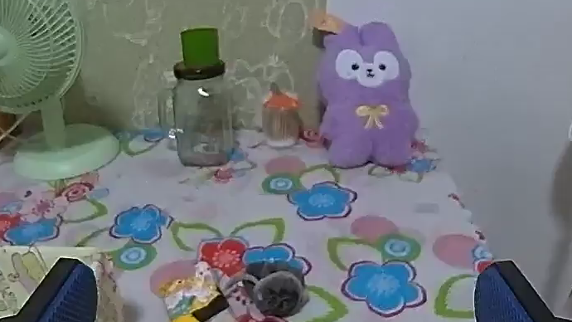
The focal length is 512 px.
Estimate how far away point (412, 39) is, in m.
0.80
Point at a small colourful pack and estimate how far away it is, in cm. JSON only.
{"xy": [192, 305], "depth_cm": 40.8}
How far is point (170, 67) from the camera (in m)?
0.82
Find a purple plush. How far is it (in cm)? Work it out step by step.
Position in the image: (367, 97)
Edges: (321, 98), (409, 94)
Size in the image = √((409 - 321)² + (98 - 94)²) = 88 px
Real size ≈ 12.6 cm
Depth = focal length · real size / size in the image = 512 · 12.6 / 88 = 73.3 cm
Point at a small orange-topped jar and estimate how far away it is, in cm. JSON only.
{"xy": [279, 118], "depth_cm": 75.2}
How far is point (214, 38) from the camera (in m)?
0.68
